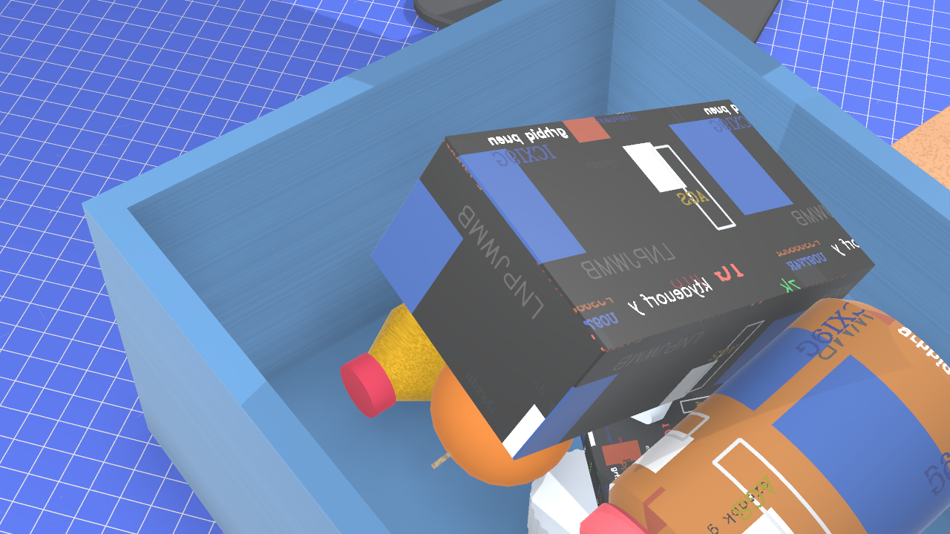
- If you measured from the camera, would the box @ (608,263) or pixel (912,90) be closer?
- the box @ (608,263)
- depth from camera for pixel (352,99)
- 24.9 inches
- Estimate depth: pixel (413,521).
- 26.8 inches
